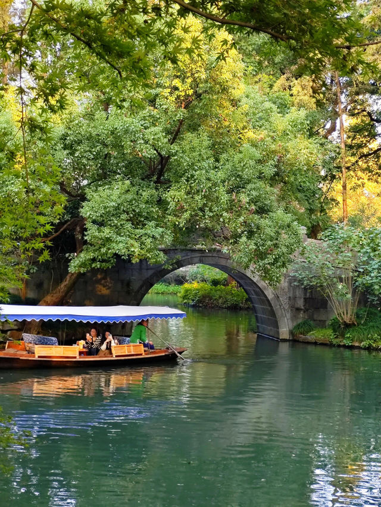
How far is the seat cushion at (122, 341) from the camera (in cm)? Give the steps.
Opposite edges: (114, 340), (129, 340)
True span ≈ 36.9 cm
Apparent span = 129 − 114 = 15 px
Focal length ≈ 680 px
Depth = focal length × true span / apparent span = 680 × 36.9 / 15 = 1672.8 cm
